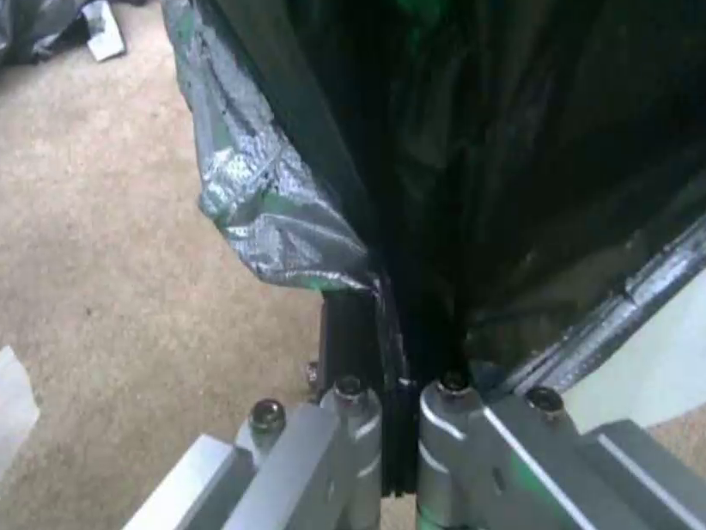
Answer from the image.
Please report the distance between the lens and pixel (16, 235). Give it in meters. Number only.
0.510
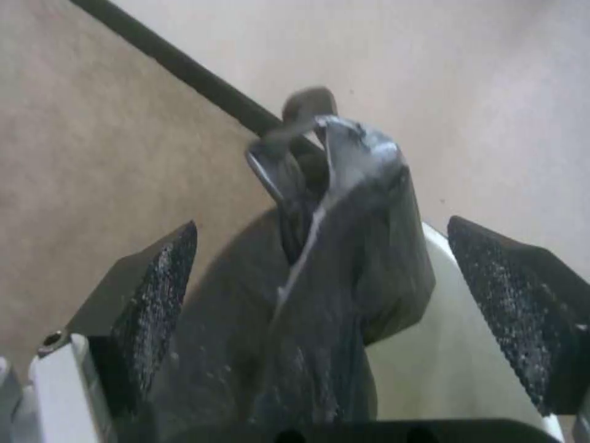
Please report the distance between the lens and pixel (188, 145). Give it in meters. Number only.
0.602
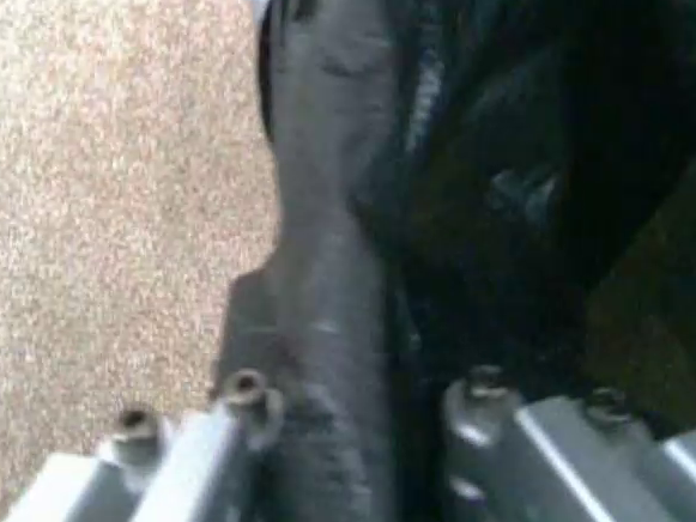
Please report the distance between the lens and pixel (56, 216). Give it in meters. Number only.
0.327
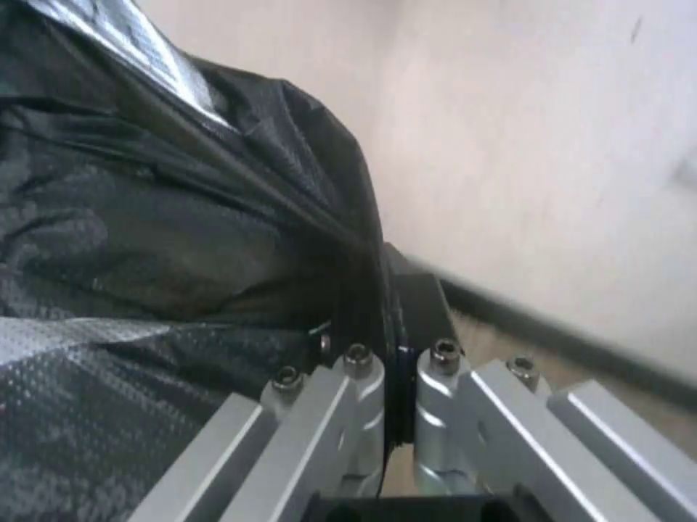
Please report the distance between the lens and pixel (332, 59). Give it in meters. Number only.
0.427
